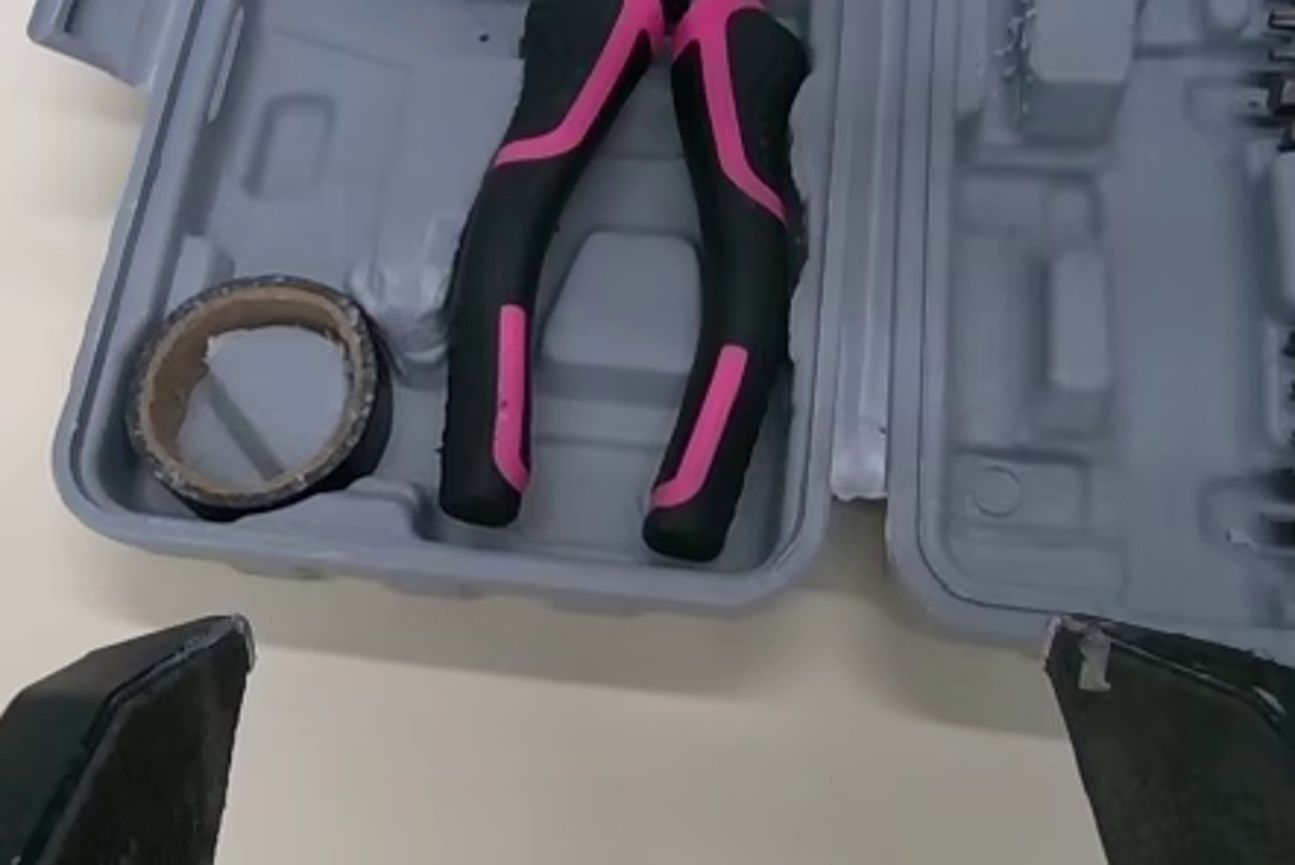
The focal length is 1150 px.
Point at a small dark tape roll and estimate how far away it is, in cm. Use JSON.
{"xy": [265, 303], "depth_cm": 19.3}
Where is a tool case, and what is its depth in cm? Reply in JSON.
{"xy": [1070, 253], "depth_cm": 18.5}
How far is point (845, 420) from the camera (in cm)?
17.4
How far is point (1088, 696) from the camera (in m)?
0.094
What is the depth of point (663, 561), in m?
0.180
